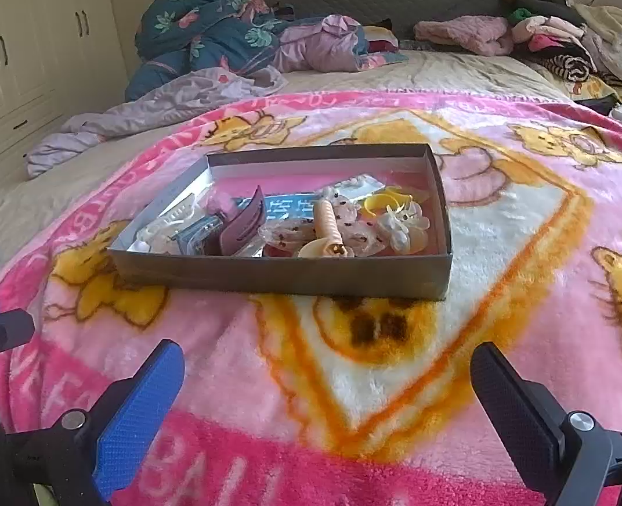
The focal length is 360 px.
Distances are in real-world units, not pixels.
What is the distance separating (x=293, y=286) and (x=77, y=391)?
20.4cm

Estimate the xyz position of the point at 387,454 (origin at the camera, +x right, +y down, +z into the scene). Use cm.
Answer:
(4.2, 11.3, 17.5)

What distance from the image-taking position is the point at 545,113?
0.582 metres

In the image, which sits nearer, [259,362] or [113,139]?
[259,362]

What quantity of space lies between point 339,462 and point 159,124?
3.356 feet

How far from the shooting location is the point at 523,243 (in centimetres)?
28.0

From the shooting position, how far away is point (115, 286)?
0.324 metres

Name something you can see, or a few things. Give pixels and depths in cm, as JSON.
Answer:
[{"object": "pink cartoon blanket", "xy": [505, 272], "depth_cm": 25.8}, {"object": "shallow grey cardboard box", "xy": [284, 275], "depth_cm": 26.4}, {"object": "beige clip", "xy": [331, 228], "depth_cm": 27.8}]

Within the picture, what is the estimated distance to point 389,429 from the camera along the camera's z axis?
0.188 metres

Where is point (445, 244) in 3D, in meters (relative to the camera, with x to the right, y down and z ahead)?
(0.098, -0.006, 0.248)

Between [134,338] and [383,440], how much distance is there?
213 mm

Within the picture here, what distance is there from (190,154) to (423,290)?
505 millimetres

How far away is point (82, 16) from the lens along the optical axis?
6.050ft

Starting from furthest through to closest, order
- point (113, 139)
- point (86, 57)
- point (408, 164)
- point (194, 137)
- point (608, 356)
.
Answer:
point (86, 57) > point (113, 139) > point (194, 137) > point (408, 164) > point (608, 356)

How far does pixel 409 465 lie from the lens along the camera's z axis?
165mm

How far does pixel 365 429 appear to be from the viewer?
0.191 m

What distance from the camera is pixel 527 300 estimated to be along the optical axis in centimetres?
23.0

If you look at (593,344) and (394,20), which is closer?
(593,344)
